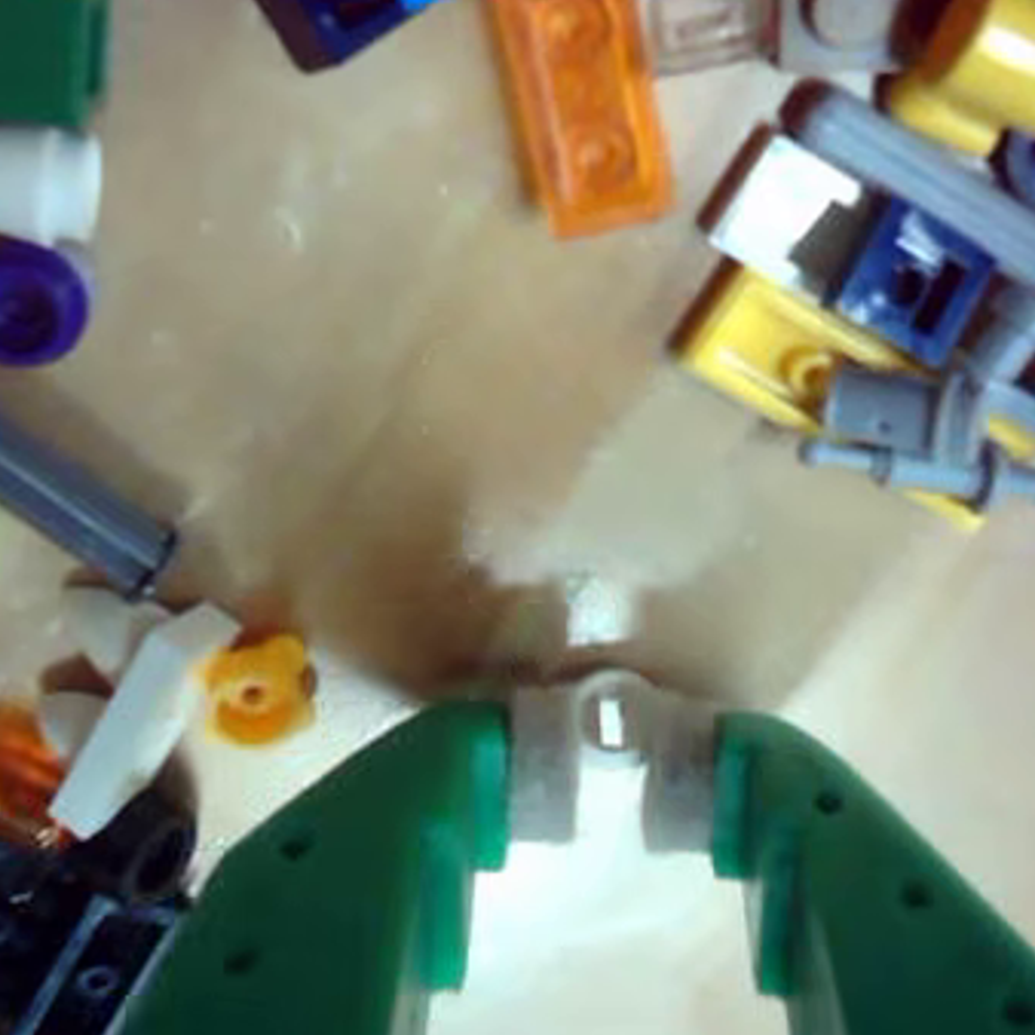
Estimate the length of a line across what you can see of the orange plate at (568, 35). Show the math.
Physical size ~ 1.1 cm
Edge pixels: (513, 114), (651, 84)
Size in pixels = sqrt((651 - 513)**2 + (114 - 84)**2) = 141 px
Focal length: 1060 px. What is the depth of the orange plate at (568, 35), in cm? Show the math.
Depth = focal length * physical size / size in pixels = 1060 * 1.1 / 141 = 8.3 cm
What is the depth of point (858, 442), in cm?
8.7
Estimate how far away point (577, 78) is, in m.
0.08
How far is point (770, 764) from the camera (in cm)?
8.9
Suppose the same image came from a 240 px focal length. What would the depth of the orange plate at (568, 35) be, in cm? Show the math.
Depth = focal length * physical size / size in pixels = 240 * 1.1 / 141 = 1.9 cm
